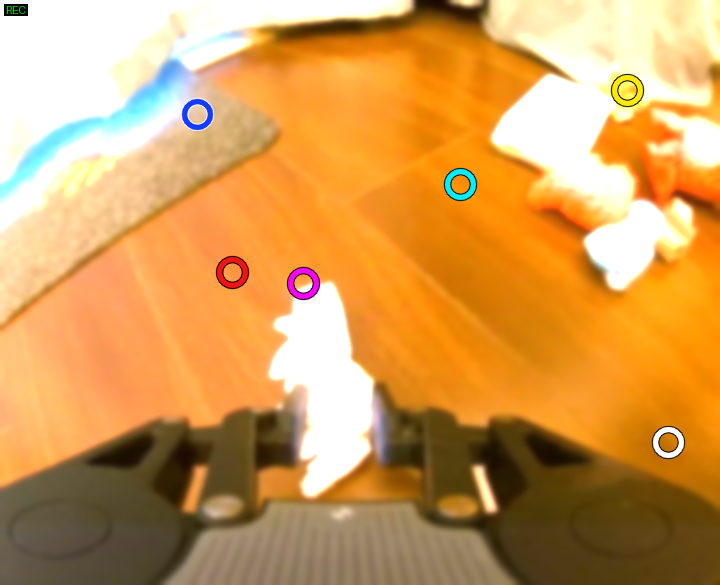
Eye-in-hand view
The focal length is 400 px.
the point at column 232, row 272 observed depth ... 25 cm.
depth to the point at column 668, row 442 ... 16 cm.
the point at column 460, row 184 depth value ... 28 cm.
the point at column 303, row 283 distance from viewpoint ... 24 cm.
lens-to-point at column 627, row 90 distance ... 30 cm.
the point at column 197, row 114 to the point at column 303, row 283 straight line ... 27 cm.
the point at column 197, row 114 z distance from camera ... 38 cm.
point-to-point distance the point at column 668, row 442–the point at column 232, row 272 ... 28 cm.
